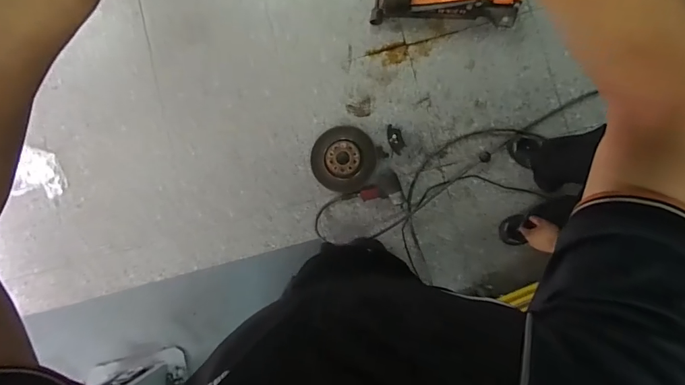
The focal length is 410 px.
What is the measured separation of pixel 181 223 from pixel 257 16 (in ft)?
3.27

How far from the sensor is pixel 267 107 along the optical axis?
5.918ft

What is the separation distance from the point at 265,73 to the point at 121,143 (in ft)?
2.37

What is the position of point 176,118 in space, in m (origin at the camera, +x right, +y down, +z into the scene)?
(-0.749, -0.336, 1.835)

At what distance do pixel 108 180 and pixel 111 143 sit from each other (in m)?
0.16

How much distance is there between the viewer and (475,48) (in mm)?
1815

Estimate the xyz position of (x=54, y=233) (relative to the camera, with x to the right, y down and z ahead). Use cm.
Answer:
(-124.8, 17.7, 176.3)

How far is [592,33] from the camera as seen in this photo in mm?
286

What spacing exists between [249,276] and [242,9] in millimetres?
1210

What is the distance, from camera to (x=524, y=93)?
1.79 meters

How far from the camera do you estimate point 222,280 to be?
1802 millimetres

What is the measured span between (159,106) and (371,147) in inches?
38.50

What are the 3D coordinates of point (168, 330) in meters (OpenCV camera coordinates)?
(-0.762, 0.608, 1.786)

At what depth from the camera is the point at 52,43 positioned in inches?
9.30

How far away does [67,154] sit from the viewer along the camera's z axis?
6.116 feet

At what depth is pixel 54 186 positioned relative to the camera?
1.87 metres

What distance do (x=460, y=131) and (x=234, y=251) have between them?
1137 mm

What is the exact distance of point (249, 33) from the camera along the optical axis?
185.2cm
